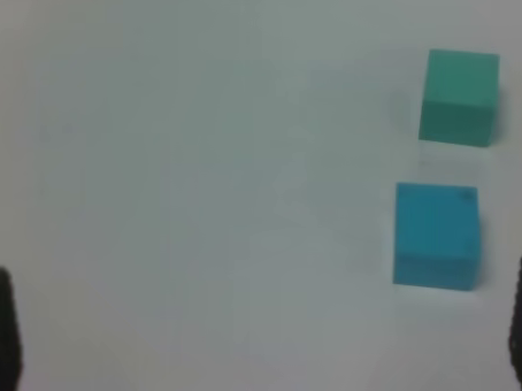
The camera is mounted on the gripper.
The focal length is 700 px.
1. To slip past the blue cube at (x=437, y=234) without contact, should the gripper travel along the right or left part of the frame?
left
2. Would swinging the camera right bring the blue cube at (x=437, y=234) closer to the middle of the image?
yes
